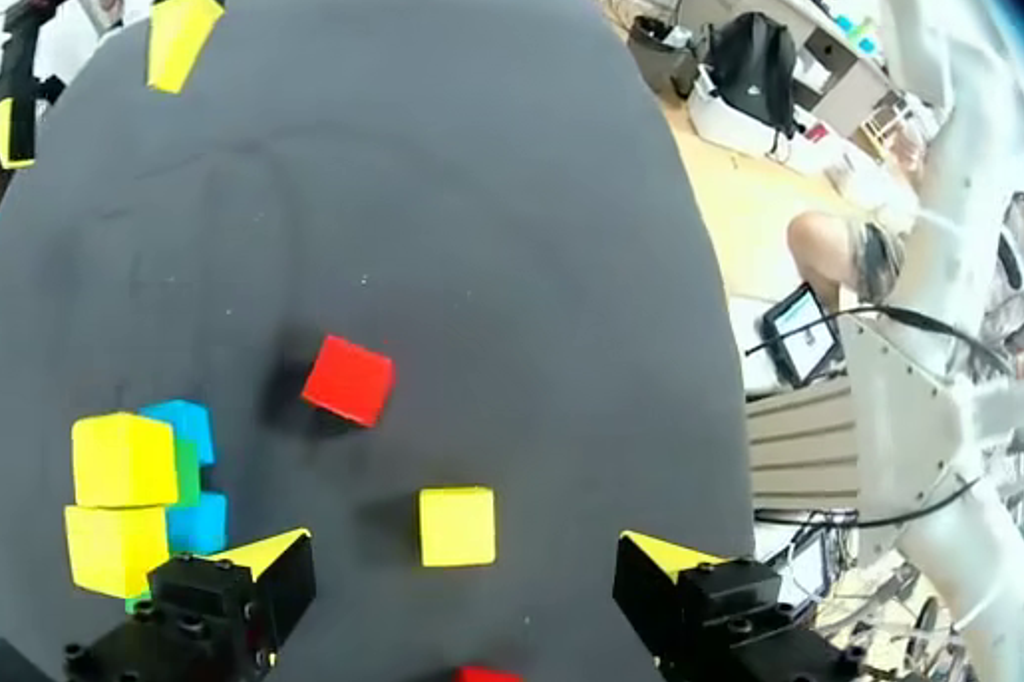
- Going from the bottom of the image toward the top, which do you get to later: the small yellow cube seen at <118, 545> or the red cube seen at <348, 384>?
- the red cube
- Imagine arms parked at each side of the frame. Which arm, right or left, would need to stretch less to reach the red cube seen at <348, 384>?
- left
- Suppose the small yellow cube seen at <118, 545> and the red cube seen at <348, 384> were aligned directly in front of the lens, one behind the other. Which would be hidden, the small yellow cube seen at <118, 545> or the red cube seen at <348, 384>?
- the red cube
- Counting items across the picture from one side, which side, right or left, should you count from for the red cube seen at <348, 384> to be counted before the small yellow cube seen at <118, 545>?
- right
